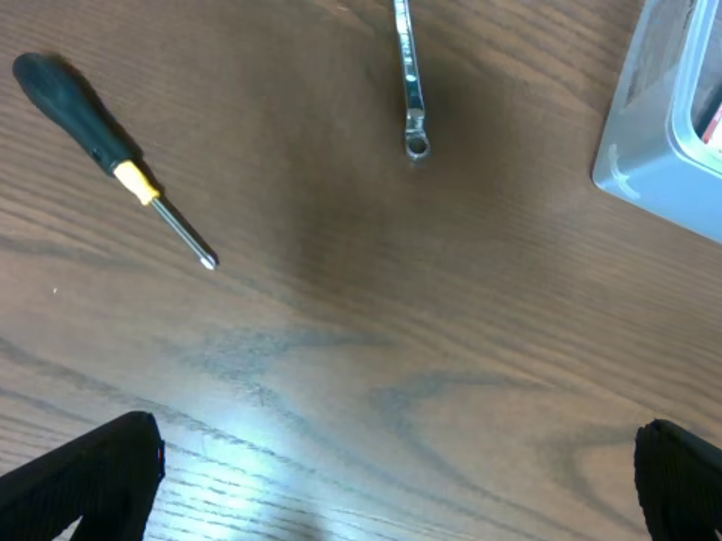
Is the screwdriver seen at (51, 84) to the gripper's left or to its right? left
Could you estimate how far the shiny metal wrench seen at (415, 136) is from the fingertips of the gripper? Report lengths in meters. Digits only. 0.234
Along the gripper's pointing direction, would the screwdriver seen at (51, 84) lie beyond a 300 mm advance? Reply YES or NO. NO
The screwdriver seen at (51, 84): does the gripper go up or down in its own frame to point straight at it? up
